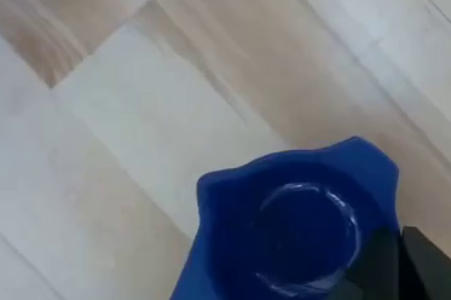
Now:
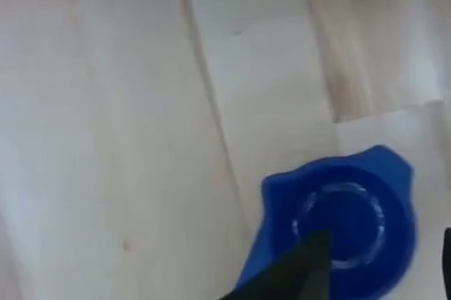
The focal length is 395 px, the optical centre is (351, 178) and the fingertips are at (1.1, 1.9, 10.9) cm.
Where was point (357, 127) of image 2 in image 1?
[76, 78]
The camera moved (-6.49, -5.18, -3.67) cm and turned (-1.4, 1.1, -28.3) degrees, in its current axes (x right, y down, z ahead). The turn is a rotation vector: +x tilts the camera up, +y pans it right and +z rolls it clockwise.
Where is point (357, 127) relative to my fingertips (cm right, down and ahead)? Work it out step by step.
In image 1: (76, 78)
Lens distortion: small
Corrected for the turn = (76, 78) rotated by (1.4, -1.1, 28.3) degrees = (147, -57)
Parallax in x = 147 - 357 = -210 px
Pixels from centre = 147 - 351 = -204 px
Depth = (focal length * move right - pixels from centre * move ahead) / parallax = (395 * (-6.49) - (-204) * (-3.67)) / (-210) = (-2563.55 - 748.68) / (-210) = -3312.23 / (-210) = 15.8 cm
Right of the camera = (x - centre x) * depth / focal length = (357 - 351) * 15.8 / 395 = 0.2 cm
Down from the camera = (y - centre y) * depth / focal length = (127 - 178) * 15.8 / 395 = -2.0 cm
From the fingertips = (right, down, depth) - fingertips = (0.2, -2.0, 15.8) - (1.1, 1.9, 10.9) = (-0.9, -3.9, 4.9) cm
If I closed now, would that point be between the fingertips? no
